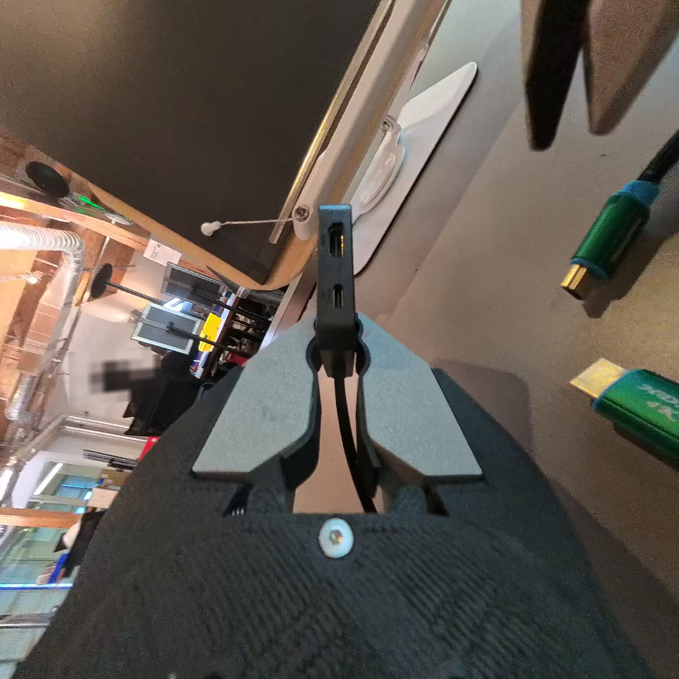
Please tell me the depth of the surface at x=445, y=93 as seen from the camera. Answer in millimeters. Approximately 289mm.
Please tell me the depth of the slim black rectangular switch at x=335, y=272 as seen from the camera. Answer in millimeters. Approximately 99mm.
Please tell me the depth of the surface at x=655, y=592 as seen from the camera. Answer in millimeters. Approximately 76mm.
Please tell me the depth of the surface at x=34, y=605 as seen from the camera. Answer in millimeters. Approximately 4212mm.
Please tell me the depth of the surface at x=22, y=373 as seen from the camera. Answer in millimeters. Approximately 4328mm.
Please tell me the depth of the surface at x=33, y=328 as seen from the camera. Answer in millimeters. Approximately 4209mm.
